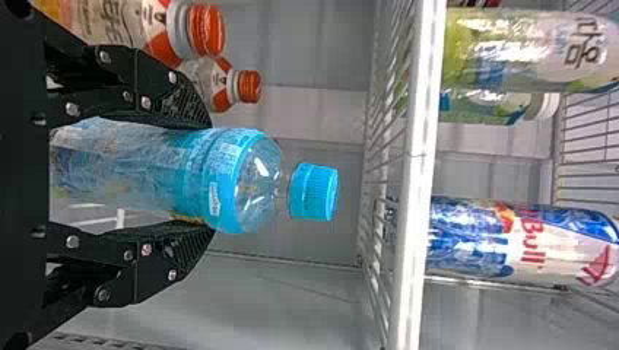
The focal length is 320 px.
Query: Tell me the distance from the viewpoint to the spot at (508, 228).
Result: The distance from the camera to the spot at (508, 228) comes out to 19.7 centimetres.
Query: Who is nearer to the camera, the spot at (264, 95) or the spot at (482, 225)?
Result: In this photo, of the spot at (264, 95) and the spot at (482, 225), the one closer to the camera is the spot at (482, 225).
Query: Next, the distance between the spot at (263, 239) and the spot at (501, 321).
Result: From the spot at (263, 239) to the spot at (501, 321) it is 33.4 centimetres.
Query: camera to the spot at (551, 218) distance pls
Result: From the lens, the spot at (551, 218) is about 20.0 centimetres away.
